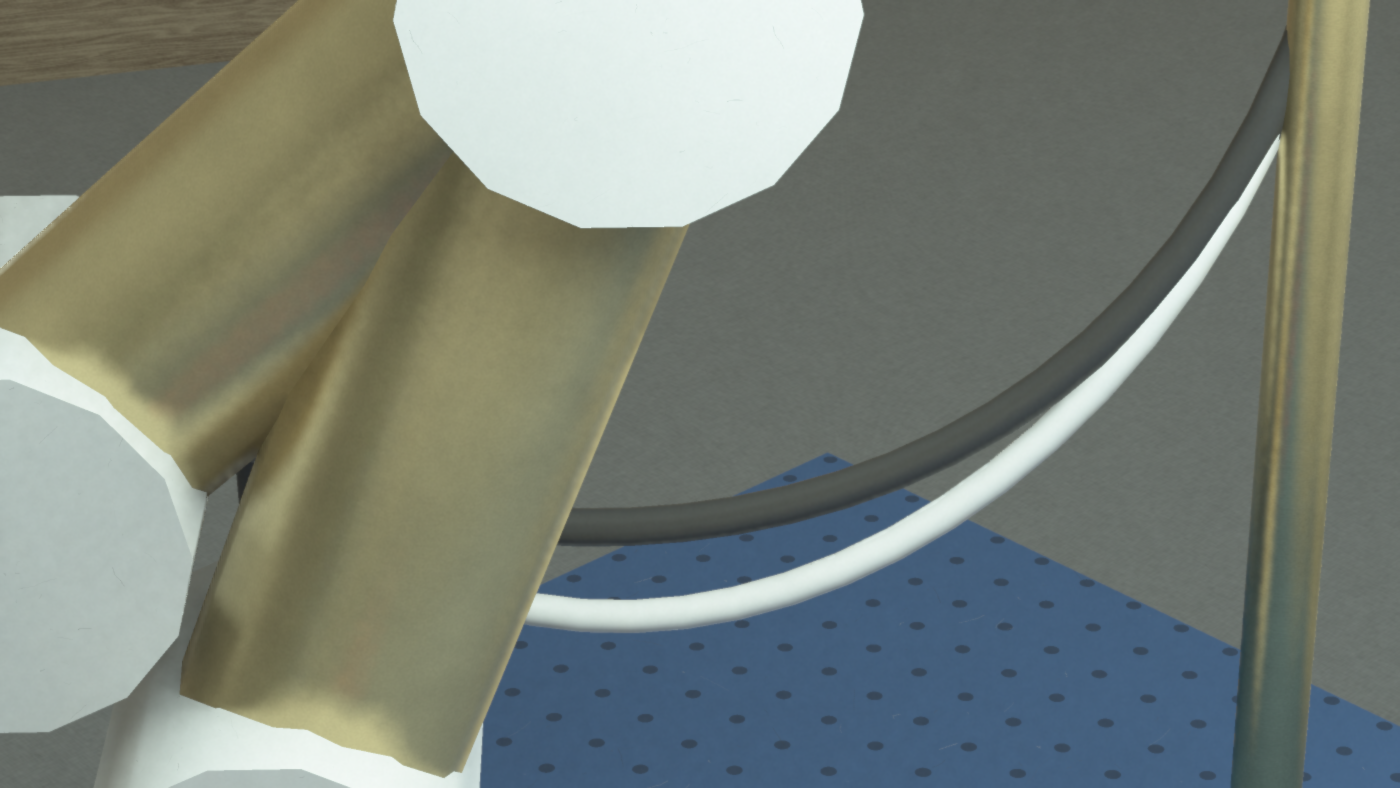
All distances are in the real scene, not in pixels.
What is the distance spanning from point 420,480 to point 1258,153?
11.49 inches

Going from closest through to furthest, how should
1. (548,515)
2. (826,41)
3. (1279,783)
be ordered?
(826,41) → (548,515) → (1279,783)

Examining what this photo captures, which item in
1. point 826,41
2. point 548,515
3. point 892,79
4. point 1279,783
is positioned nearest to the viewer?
point 826,41

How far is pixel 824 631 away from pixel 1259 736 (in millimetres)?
340

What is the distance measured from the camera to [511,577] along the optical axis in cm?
84.8

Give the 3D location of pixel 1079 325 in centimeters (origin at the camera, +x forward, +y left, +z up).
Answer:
(326.0, -37.9, 6.8)

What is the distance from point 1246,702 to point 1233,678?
28.3 centimetres

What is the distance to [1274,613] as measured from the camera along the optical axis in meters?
1.028

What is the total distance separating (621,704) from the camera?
1.316m

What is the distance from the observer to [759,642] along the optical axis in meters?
1.357

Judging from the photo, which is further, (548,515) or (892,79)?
(892,79)

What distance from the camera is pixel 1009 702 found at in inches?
51.72

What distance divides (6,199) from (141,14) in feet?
9.925

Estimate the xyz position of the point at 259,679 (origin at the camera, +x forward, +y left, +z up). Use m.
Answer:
(0.854, 0.115, -0.075)

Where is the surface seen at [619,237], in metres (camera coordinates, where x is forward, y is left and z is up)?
(0.797, 0.020, 0.038)

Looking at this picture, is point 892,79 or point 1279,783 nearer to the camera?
point 1279,783

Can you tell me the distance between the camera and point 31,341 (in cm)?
84.1

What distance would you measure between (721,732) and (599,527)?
0.831ft

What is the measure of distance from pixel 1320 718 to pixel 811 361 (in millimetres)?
1907

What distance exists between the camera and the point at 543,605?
108.4 cm

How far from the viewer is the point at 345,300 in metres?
0.816

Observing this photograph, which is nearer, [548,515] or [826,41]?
[826,41]

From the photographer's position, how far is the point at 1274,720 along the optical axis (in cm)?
104.6
